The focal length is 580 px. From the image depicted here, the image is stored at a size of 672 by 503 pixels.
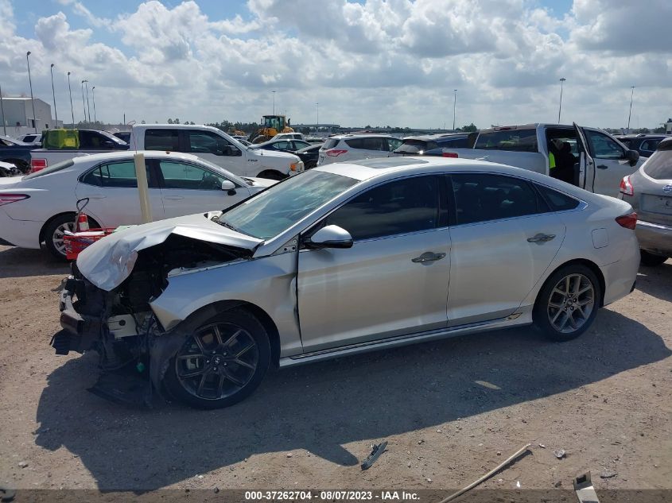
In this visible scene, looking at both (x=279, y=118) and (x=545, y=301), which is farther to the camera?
(x=279, y=118)

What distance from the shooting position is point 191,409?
13.5ft

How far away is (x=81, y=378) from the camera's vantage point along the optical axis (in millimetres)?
4625

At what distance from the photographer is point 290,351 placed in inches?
166

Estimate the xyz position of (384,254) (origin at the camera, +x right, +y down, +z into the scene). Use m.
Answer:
(0.36, 0.02, 4.36)

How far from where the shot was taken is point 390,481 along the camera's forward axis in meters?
3.31

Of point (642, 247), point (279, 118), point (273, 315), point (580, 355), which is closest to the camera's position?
point (273, 315)

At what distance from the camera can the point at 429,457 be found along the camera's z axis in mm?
3553

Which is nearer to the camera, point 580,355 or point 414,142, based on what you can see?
point 580,355

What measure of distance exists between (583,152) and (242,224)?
753 centimetres

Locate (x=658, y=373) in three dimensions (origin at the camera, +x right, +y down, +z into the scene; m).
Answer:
(2.61, 0.99, 4.71)

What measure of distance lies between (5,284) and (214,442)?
5.00m

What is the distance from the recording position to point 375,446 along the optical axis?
3.65 meters

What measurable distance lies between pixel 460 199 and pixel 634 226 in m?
1.91

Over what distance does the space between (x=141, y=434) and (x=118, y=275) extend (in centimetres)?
109

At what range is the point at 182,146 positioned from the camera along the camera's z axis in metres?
12.5

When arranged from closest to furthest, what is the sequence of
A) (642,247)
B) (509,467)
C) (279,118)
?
(509,467), (642,247), (279,118)

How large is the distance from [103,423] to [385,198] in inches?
102

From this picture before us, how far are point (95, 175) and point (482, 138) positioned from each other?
7.02m

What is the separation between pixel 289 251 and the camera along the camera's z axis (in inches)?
164

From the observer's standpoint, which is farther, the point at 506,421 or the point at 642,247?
the point at 642,247

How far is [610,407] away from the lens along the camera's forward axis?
4148 millimetres

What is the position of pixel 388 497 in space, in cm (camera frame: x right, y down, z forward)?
(29, 135, 318)
